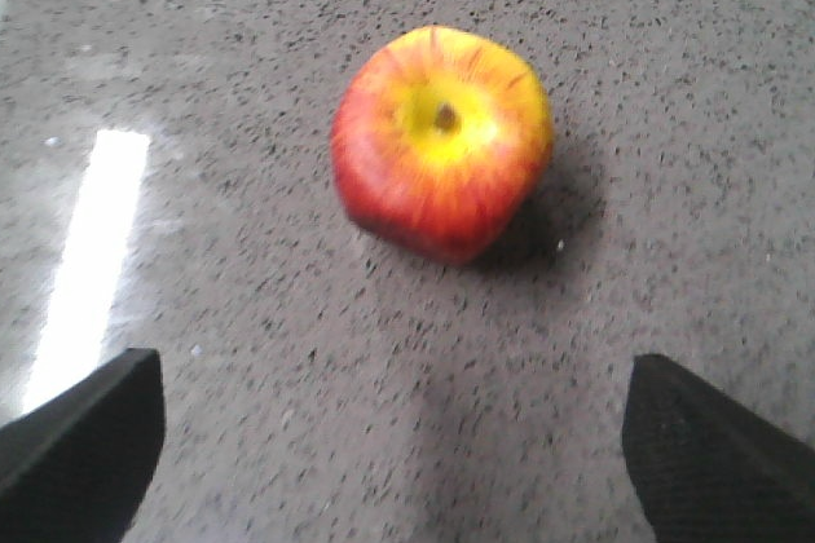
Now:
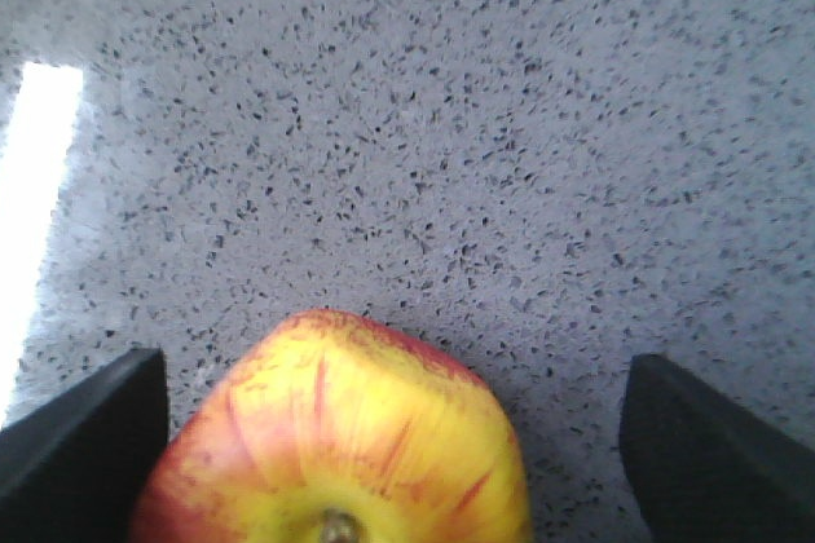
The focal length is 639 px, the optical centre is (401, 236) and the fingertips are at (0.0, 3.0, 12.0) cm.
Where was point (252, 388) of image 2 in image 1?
[398, 40]
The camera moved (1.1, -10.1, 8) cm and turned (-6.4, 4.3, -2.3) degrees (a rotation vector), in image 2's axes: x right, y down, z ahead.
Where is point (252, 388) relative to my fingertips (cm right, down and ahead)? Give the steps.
Match in image 1: (398, 40)
Lens distortion: small
With the camera's turn undone = (398, 40) rotated by (6.4, -4.3, 2.3) degrees = (358, -43)
Shift in y = -43 - 388 = -431 px
Pixels from centre = -43 - 236 = -279 px
Depth = (focal length * move down - pixels from centre * move ahead) / shift = (639 * (-10.1) - (-279) * 8) / (-431) = (-6453.9 - (-2232)) / (-431) = -4221.9 / (-431) = 9.8 cm
Right of the camera = (x - centre x) * depth / focal length = (252 - 401) * 9.8 / 639 = -2.3 cm
Down from the camera = (y - centre y) * depth / focal length = (388 - 236) * 9.8 / 639 = 2.3 cm
Offset = (right, down, depth) - fingertips = (-2.3, 2.3, 9.8) - (0.0, 3.0, 12.0) = (-2.3, -0.7, -2.2) cm
Is that point where the fingertips would close? maybe
